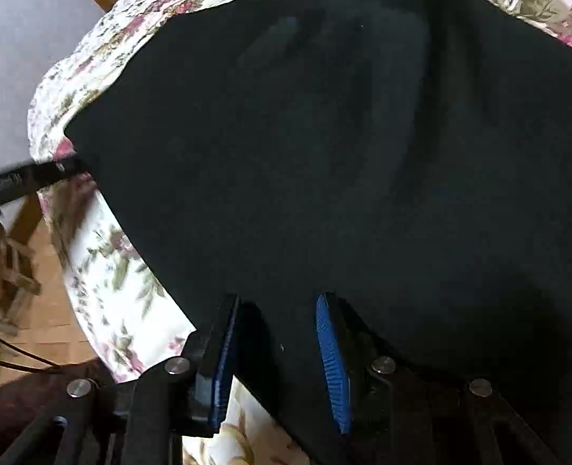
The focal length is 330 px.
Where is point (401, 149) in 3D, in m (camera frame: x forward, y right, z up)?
(0.132, 0.050, 0.035)

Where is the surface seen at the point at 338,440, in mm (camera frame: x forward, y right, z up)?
(102, 20, -77)

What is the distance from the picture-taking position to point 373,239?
0.416 feet

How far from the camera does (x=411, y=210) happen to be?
12.4 cm

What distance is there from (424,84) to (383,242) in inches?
3.17

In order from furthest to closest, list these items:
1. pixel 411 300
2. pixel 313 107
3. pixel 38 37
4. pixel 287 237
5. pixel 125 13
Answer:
pixel 38 37
pixel 125 13
pixel 313 107
pixel 287 237
pixel 411 300

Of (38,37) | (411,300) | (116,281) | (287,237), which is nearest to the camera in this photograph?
(411,300)

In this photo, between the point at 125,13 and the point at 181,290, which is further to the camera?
the point at 125,13

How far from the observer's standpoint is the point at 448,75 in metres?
0.133

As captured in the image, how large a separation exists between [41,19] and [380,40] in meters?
1.779

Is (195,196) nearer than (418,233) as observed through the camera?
No

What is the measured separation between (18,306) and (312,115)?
2.009m

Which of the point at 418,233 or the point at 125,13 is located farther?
the point at 125,13

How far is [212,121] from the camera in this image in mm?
195

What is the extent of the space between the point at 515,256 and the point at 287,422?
0.107 meters

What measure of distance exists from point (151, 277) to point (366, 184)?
0.421 feet

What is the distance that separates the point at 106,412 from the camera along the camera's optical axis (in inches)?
2.44

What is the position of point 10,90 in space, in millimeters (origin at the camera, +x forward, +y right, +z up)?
(1065, -1364, 687)

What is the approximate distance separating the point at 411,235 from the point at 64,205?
0.302 meters

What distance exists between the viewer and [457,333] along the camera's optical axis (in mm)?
102

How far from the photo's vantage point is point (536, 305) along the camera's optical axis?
92 mm

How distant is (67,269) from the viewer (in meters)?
0.227

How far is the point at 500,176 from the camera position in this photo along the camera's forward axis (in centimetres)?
11.1
